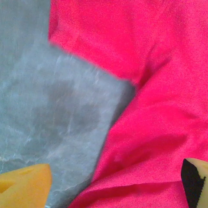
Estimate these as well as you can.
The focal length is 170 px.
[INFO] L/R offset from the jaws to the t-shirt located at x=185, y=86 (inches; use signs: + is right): 3.6
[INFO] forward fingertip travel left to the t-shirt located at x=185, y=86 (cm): 14.3
